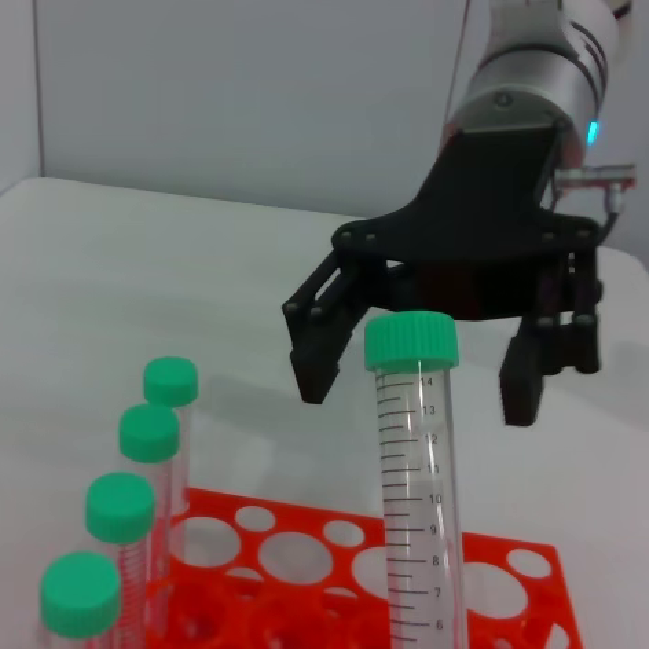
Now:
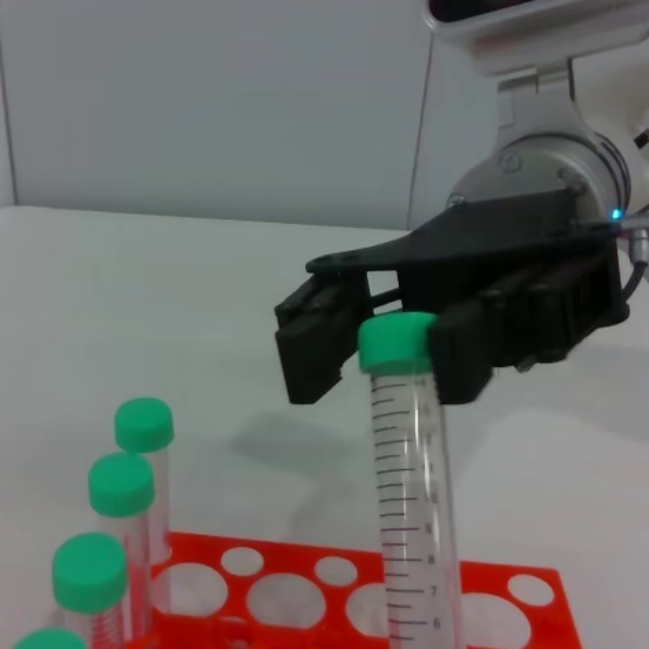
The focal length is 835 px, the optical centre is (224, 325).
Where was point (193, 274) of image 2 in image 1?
[213, 252]
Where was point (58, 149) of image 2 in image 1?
[86, 123]
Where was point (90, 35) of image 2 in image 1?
[125, 12]
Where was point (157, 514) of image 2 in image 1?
[179, 467]
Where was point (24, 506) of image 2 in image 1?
[44, 461]
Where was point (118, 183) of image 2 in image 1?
[144, 160]
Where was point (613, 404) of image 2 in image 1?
[618, 400]
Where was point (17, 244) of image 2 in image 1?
[42, 213]
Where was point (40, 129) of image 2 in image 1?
[70, 103]
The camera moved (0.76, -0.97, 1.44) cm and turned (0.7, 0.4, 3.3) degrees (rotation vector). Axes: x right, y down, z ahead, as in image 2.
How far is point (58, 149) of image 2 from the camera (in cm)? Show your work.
Match in image 1: (86, 123)
Lens distortion: small
Corrected for the turn = (86, 123) rotated by (-0.7, -0.4, -3.3) degrees = (69, 142)
Disparity in x = 69 - 58 = 11 px
Pixels from centre = 69 - 224 = -155 px
Depth = (focal length * move right - pixels from centre * move ahead) / disparity = (835 * 0.76 - (-155) * 1.44) / 11 = (634.6 - (-223.2)) / 11 = 857.8 / 11 = 78.0 cm
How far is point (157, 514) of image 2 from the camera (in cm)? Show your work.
Match in image 1: (179, 467)
Lens distortion: small
Corrected for the turn = (179, 467) rotated by (-0.7, -0.4, -3.3) degrees = (182, 480)
Disparity in y = 480 - 514 = -34 px
Pixels from centre = 480 - 325 = 155 px
Depth = (focal length * move down - pixels from centre * move ahead) / disparity = (835 * (-0.97) - 155 * 1.44) / (-34) = (-809.95 - 223.2) / (-34) = -1033.15 / (-34) = 30.4 cm
